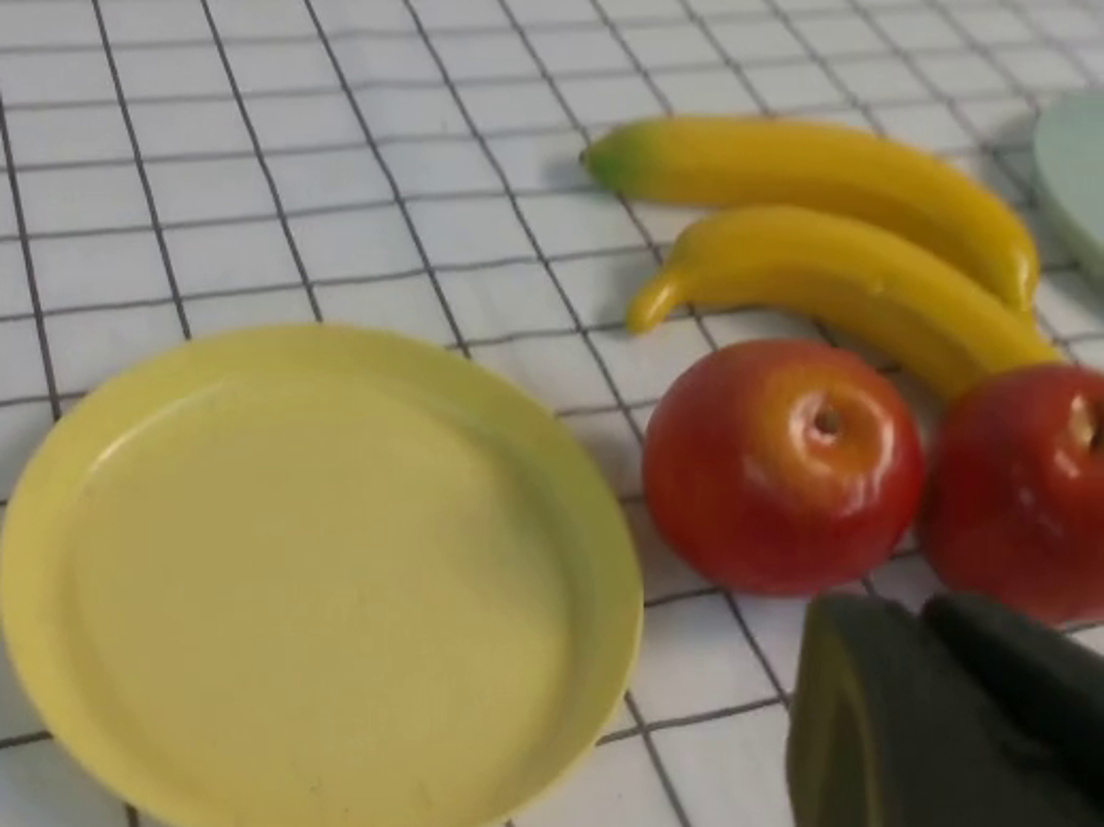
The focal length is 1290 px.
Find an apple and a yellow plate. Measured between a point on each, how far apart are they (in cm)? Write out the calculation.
Apple: at (785, 457), depth ≈ 36.8 cm
Yellow plate: at (320, 578), depth ≈ 39.3 cm
Gap in the image plane ≈ 13.9 cm
Depth gap = 39.3 - 36.8 = 2.5 cm
Total distance = √(gap in the image plane² + depth gap²) = √(13.9² + 2.5²) = 14.1 cm
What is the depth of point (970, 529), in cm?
39.8
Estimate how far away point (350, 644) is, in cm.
38.0
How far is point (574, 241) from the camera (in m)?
0.523
